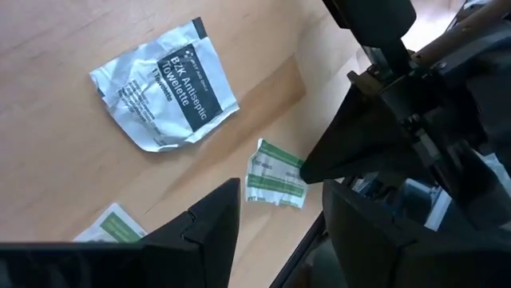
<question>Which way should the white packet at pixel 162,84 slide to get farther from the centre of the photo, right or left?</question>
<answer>left</answer>
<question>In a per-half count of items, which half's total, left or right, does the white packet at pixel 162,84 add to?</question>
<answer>left</answer>
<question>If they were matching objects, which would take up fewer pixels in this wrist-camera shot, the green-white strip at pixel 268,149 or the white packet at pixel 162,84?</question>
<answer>the green-white strip</answer>
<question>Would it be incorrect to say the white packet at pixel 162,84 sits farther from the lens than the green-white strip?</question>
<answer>yes</answer>
